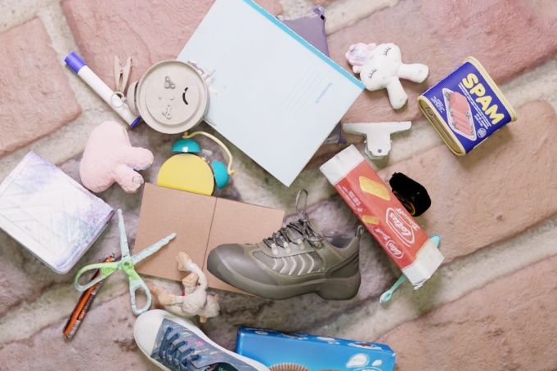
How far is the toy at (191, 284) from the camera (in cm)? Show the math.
Opposite edges: (178, 253), (216, 316)
Actual span ≈ 11.1 cm
Span in the image = √((216 − 178)² + (316 − 253)²) = 74 px
Focal length ≈ 750 px
Distance = focal length × actual span / span in the image = 750 × 11.1 / 74 = 112.5 cm
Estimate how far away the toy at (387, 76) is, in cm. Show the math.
Opposite edges: (346, 52), (408, 97)
Actual span ≈ 11.4 cm
Span in the image = √((408 − 346)² + (97 − 52)²) = 77 px
Distance = focal length × actual span / span in the image = 750 × 11.4 / 77 = 111.0 cm
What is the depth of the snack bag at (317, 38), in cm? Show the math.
Opposite edges: (301, 16), (347, 141)
Actual span ≈ 19.7 cm
Span in the image = √((347 − 301)² + (141 − 16)²) = 133 px
Distance = focal length × actual span / span in the image = 750 × 19.7 / 133 = 111.1 cm
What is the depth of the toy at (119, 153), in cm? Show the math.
Opposite edges: (80, 160), (153, 160)
Actual span ≈ 10.8 cm
Span in the image = 153 − 80 = 73 px
Distance = focal length × actual span / span in the image = 750 × 10.8 / 73 = 111.0 cm
